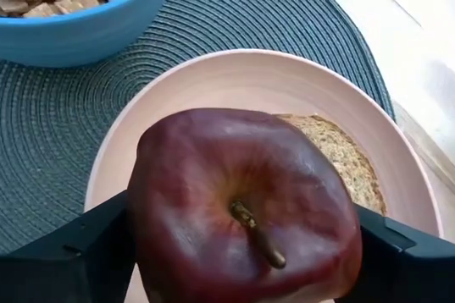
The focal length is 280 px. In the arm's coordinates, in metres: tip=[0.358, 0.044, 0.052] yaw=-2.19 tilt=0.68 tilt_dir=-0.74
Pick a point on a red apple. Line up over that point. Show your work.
Red apple: pixel (242, 211)
Going straight down, the gripper lands at: (231, 198)
Gap right in the image ~ -0.005 m (measured in the arm's xy plane; from this camera angle, the point appears right of the landing spot)
Gap up in the image ~ -0.010 m
Image right, in the arm's axes = (cos(yaw), sin(yaw)) = (cos(-2.19), sin(-2.19)) = (-0.580, -0.814)
Image up, in the arm's axes = (-sin(yaw), cos(yaw)) = (0.814, -0.580)
Move = gap right * image right + gap up * image up = -0.005 * (-0.580, -0.814) + (-0.010) * (0.814, -0.580) = (-0.005, 0.010) m
Goal = tip + move = (0.358, 0.044) + (-0.005, 0.010) = (0.353, 0.054) m
Length of the move = sqrt((-0.005)**2 + 0.010**2) = 0.011 m
Lined up before the move (within 0.02 m)? 0.011 < 0.02, so yes
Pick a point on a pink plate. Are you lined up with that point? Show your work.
Pink plate: pixel (186, 85)
Going straight down, the gripper lands at: (231, 198)
Gap right in the image ~ -0.018 m
Gap up in the image ~ 0.073 m
Image right, in the arm's axes = (cos(yaw), sin(yaw)) = (cos(-2.19), sin(-2.19)) = (-0.580, -0.814)
Image up, in the arm's axes = (-sin(yaw), cos(yaw)) = (0.814, -0.580)
Move = gap right * image right + gap up * image up = -0.018 * (-0.580, -0.814) + 0.073 * (0.814, -0.580) = (0.070, -0.028) m
Goal = tip + move = (0.358, 0.044) + (0.070, -0.028) = (0.428, 0.016) m
Length of the move = sqrt(0.070**2 + (-0.028)**2) = 0.075 m
Lined up (within 0.02 m)? 0.075 >= 0.02, so no
